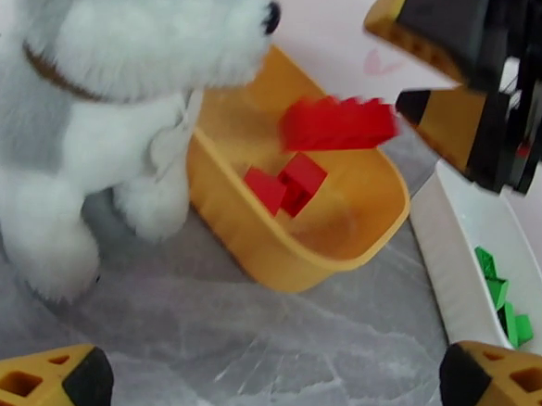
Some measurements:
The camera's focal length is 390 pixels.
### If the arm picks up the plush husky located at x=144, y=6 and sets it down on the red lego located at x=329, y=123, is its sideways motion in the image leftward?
no

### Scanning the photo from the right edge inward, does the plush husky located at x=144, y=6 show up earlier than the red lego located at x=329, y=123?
no

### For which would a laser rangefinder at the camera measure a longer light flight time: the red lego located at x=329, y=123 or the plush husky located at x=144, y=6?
the red lego

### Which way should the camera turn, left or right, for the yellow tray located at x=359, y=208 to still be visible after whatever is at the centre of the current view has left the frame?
right

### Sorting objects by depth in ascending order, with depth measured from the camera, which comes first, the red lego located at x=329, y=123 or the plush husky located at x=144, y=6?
the plush husky

